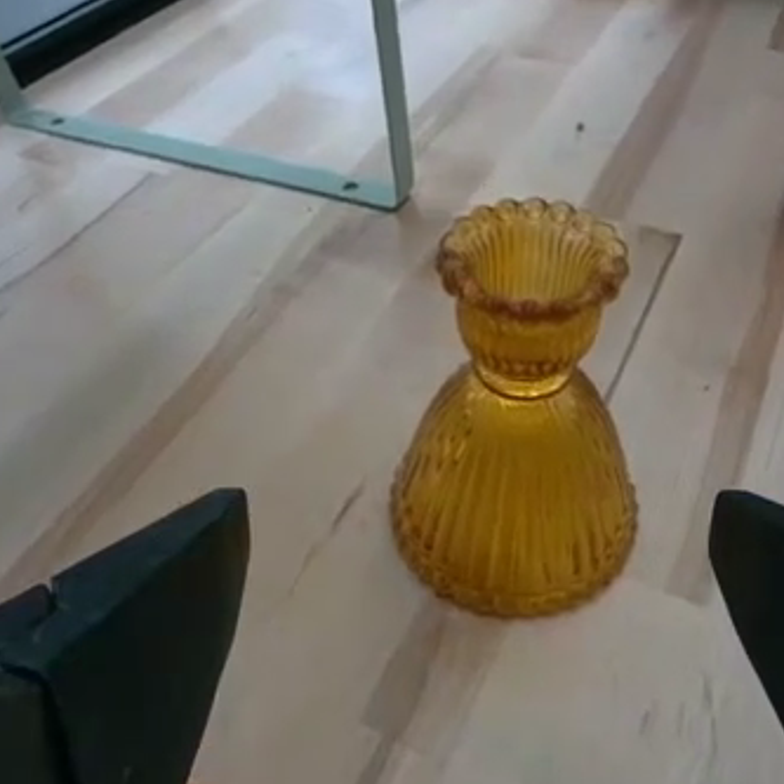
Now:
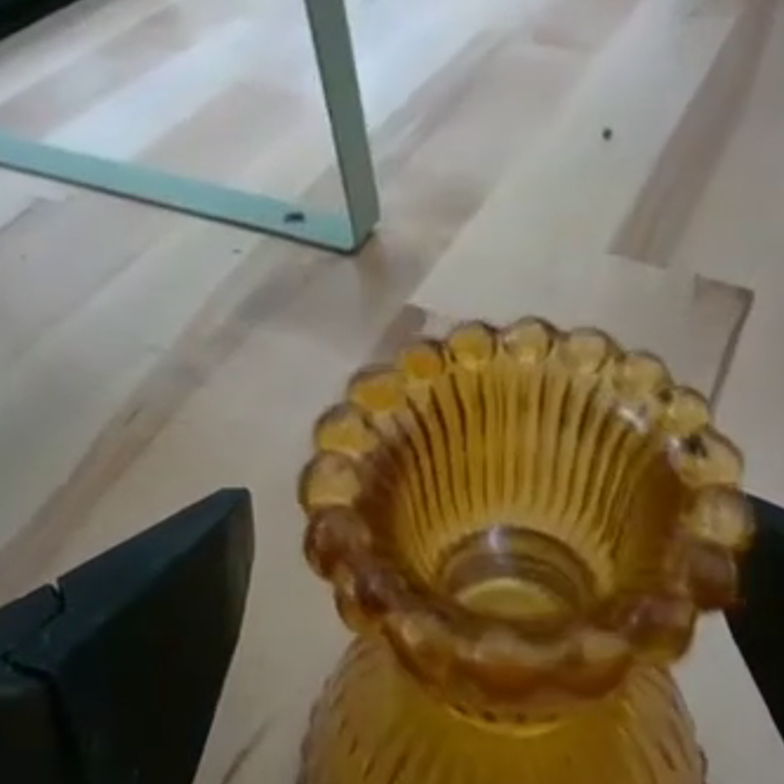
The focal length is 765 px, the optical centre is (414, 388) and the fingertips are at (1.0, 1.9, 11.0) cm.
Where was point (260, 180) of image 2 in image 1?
[321, 158]
